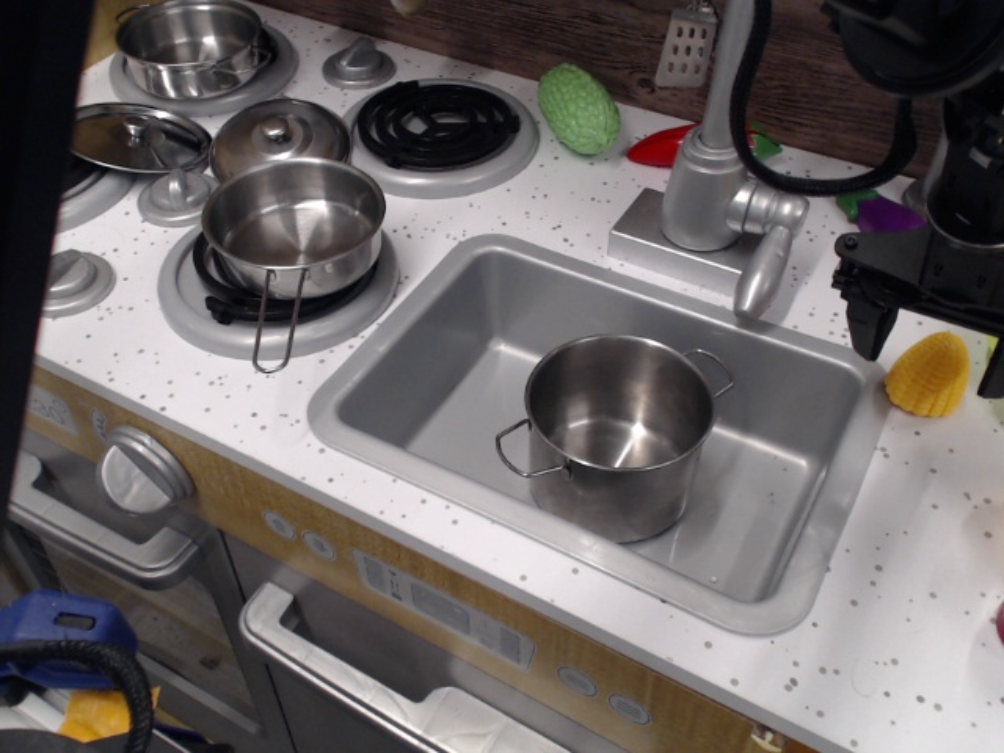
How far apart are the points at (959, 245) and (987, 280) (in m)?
0.031
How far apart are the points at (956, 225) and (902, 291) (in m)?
0.065
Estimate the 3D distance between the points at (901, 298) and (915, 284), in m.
0.022
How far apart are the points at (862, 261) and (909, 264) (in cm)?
1.8
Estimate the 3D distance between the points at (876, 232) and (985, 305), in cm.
5.4
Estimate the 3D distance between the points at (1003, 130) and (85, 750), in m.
0.342
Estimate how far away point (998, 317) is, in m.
0.394
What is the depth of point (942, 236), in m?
0.352
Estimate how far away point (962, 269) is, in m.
0.370
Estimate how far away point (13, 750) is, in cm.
25.5
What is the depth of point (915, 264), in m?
0.395
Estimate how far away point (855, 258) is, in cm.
40.3
